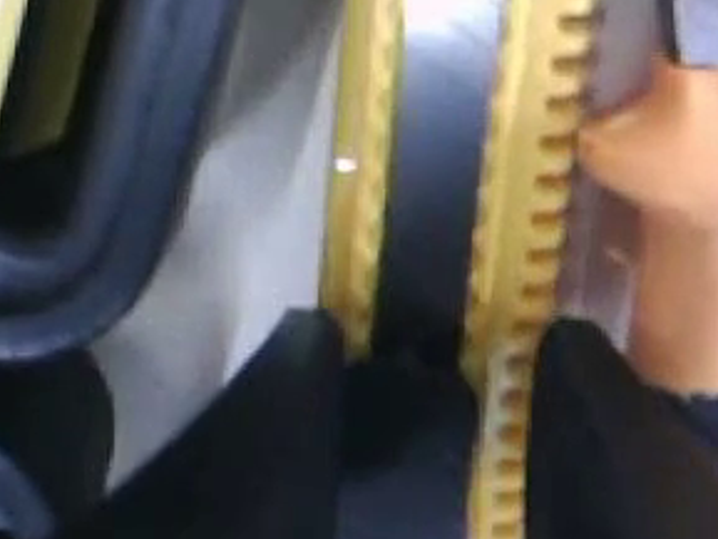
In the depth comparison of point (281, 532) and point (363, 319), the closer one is point (281, 532).
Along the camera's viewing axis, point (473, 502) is 4.9in out.
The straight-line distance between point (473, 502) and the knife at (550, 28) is 1.9in.
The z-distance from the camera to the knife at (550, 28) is 4.2in.
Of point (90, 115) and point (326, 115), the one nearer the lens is point (90, 115).
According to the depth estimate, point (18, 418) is 4.6in from the camera.
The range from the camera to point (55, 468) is 4.7in.
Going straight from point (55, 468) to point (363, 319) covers 1.2in.
